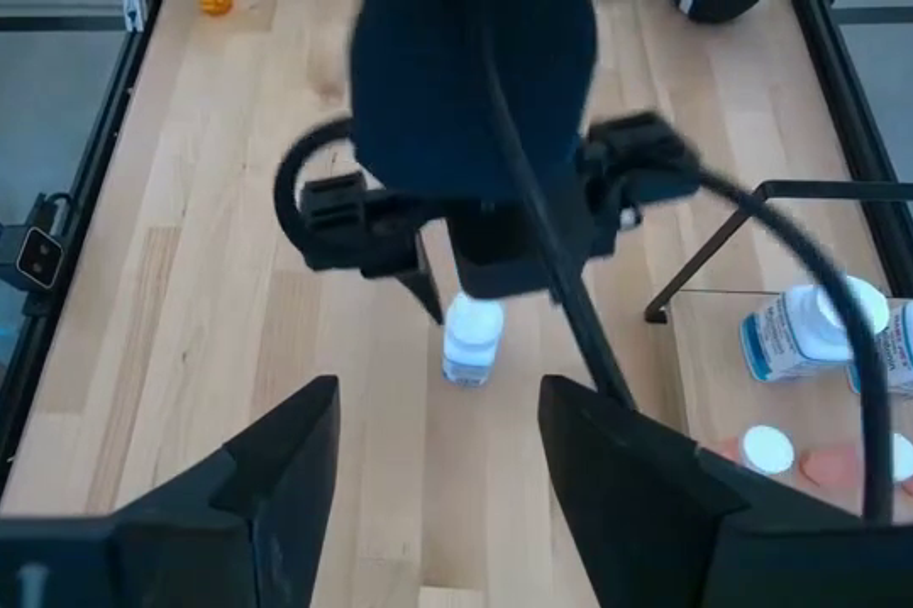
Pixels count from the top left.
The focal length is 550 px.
Across and up/down, how far is the white cap located at 768,454 from where the TCP is pointing, in mm? Answer: right: 207, then down: 135
what sideways move puts the gripper in line with the bottle located at 475,315, in mm? Answer: right: 51
What forward distance along the tool axis separates the fingertips from the bottle located at 475,315, in mm? Answer: 253
How far should the end effector advance along its axis to be level with the white cap located at 768,454, in mm? Answer: 163
